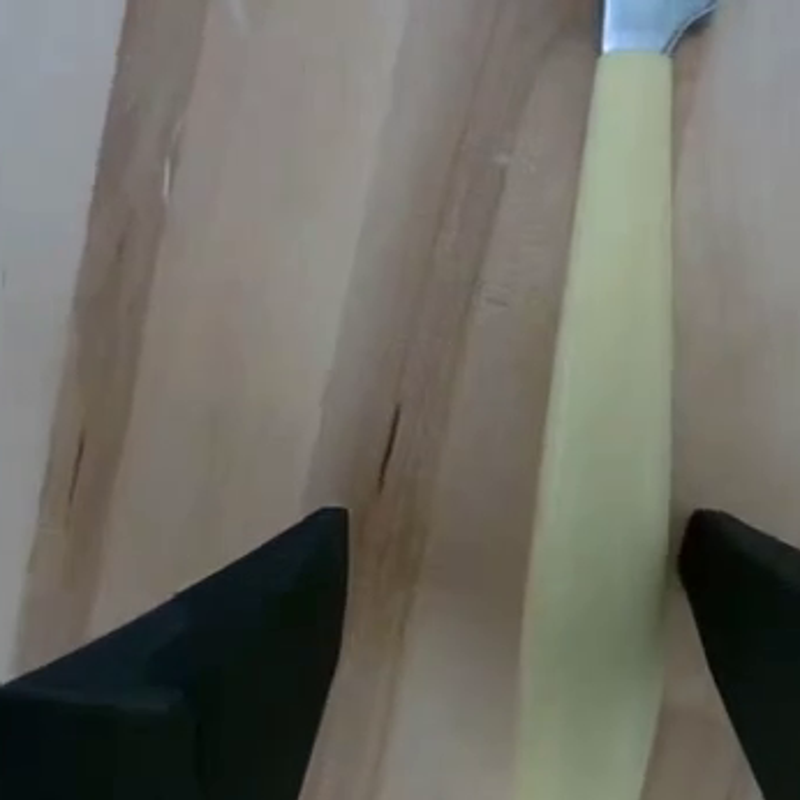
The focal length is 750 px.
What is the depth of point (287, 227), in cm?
10.9
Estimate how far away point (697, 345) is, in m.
0.10
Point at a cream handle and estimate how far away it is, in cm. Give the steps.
Location: (597, 558)
Opposite edges: (544, 440), (668, 447)
Size in pixels = √((668 - 544)² + (447 - 440)²) = 124 px
Physical size ≈ 1.7 cm
Depth = focal length · physical size / size in pixels = 750 · 1.7 / 124 = 10.3 cm
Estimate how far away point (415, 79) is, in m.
0.10
